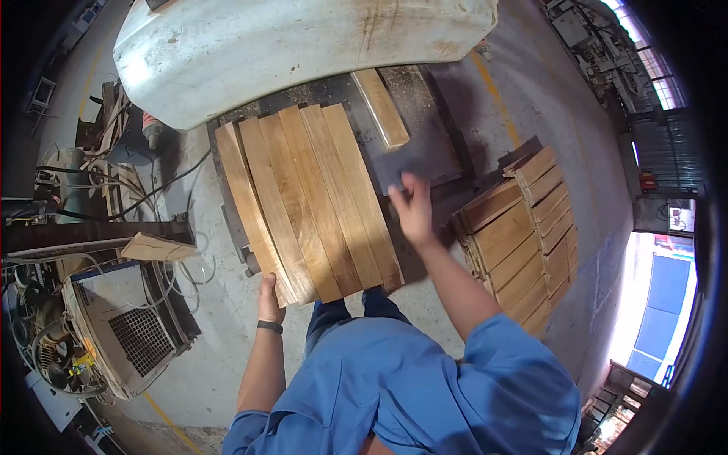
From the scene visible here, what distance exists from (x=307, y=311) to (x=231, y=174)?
116.3cm

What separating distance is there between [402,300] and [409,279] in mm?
154

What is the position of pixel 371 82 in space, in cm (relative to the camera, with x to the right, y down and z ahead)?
(3.7, -41.1, 50.8)

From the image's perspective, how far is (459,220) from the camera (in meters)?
1.27

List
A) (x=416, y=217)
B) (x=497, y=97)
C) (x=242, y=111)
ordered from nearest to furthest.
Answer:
1. (x=416, y=217)
2. (x=242, y=111)
3. (x=497, y=97)

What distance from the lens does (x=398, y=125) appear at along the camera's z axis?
52.3 centimetres

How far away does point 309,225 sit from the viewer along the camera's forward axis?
51.3 cm

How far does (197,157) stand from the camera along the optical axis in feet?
4.08

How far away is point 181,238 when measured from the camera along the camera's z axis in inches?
45.96

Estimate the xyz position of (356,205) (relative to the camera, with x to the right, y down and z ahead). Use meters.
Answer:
(-0.002, -0.077, 0.526)

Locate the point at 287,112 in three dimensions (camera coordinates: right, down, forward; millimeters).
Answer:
(-165, -304, 480)

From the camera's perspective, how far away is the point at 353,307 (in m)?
1.43

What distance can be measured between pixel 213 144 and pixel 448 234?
4.319ft

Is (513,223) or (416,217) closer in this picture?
(416,217)

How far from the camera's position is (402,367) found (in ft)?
0.99

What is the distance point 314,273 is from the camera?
52.3 cm

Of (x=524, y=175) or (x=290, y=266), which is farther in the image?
(x=524, y=175)

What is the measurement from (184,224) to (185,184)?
271 mm

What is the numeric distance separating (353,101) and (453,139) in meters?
0.31

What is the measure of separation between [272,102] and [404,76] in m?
0.40

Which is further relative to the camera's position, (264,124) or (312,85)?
(312,85)

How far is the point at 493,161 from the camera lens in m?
1.56

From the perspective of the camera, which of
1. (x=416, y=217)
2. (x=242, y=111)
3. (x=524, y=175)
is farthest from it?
(x=524, y=175)
